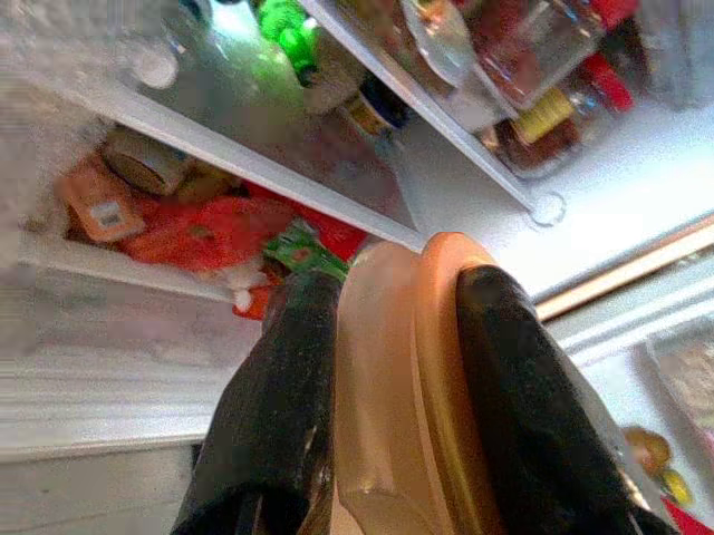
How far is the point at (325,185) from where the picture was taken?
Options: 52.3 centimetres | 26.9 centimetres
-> 52.3 centimetres
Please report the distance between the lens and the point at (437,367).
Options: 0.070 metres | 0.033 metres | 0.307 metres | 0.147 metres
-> 0.070 metres
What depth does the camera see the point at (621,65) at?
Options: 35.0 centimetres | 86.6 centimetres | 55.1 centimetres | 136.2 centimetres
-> 55.1 centimetres
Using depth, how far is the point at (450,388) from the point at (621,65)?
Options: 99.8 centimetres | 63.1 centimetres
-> 63.1 centimetres
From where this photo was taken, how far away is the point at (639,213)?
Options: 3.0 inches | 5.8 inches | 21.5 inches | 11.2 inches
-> 21.5 inches
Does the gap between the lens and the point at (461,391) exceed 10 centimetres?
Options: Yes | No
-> No
